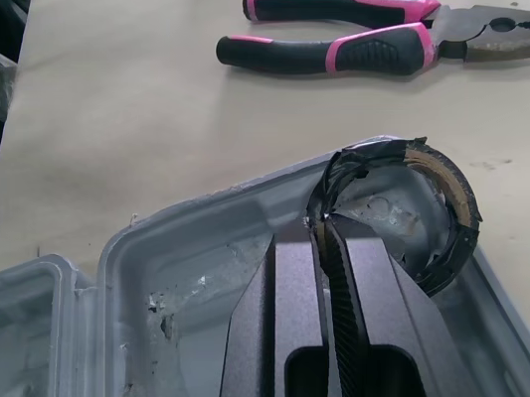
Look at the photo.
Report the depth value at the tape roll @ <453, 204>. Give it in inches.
4.0
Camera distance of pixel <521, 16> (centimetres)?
16.1
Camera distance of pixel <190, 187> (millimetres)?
169
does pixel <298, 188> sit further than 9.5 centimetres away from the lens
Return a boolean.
True
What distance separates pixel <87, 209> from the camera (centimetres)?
17.8
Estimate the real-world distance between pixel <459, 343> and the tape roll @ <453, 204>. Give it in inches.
1.7
